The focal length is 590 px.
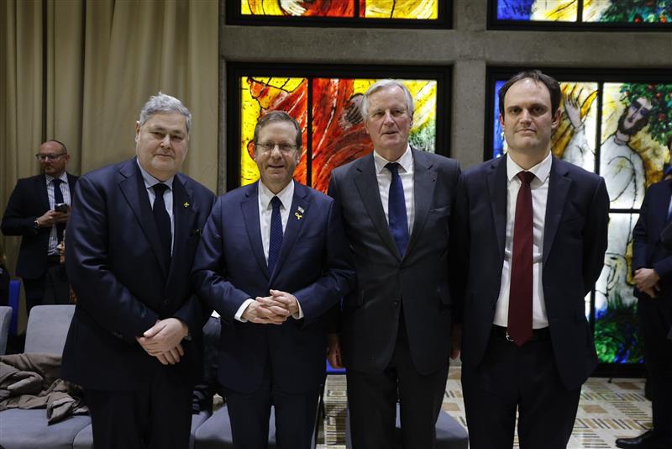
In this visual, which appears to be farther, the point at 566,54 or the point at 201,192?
the point at 566,54

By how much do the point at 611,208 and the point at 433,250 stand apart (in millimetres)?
3392

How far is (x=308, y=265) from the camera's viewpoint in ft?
7.15

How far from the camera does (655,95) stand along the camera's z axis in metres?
4.85

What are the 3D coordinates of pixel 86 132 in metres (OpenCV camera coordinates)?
(-1.93, -0.71, 4.54)

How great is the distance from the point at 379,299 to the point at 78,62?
3.56 metres

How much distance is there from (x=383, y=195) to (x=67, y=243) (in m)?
1.18

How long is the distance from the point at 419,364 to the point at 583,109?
3555mm

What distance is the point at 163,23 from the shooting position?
4.57m

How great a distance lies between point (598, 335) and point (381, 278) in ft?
11.7

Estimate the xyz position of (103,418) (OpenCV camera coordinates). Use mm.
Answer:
(-832, 693, 2100)

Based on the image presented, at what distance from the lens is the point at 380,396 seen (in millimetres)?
2217

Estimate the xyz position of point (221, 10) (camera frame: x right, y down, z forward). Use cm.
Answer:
(-91, -170, 465)

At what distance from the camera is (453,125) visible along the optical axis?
4.82m

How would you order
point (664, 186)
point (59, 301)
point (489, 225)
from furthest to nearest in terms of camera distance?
point (59, 301), point (664, 186), point (489, 225)

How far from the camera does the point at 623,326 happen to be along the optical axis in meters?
4.97

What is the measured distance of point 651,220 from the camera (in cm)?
365

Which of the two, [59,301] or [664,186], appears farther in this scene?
[59,301]

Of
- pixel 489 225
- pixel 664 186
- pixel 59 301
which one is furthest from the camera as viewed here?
pixel 59 301

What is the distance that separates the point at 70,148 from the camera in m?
4.59

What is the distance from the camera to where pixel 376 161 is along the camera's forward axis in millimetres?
2320

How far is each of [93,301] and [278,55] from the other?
312 cm

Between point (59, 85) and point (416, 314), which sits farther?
point (59, 85)
